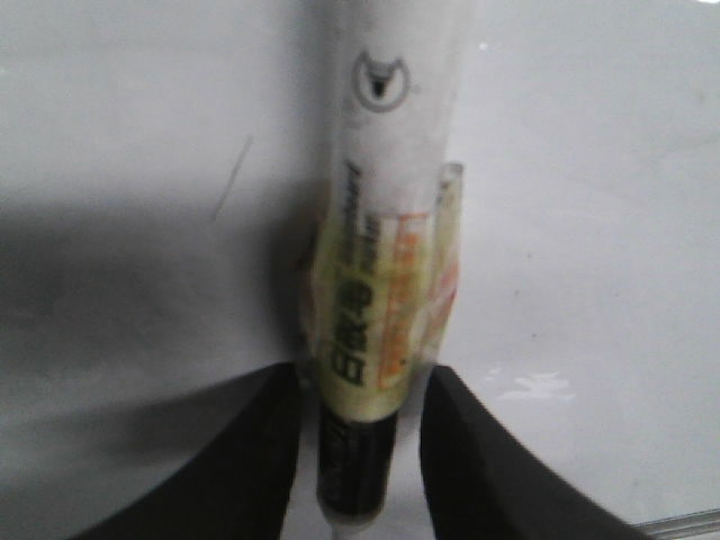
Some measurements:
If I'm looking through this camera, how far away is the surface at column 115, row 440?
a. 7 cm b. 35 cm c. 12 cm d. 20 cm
c
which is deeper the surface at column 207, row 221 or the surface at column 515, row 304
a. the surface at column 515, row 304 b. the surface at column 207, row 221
a
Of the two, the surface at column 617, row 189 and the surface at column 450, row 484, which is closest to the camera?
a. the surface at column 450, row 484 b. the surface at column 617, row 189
a
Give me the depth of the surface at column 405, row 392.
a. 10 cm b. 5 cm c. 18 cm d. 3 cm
a
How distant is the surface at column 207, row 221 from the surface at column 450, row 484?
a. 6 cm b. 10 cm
a
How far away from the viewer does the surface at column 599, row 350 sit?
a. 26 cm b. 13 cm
b
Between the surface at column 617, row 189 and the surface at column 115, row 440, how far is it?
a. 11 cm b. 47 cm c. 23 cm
a
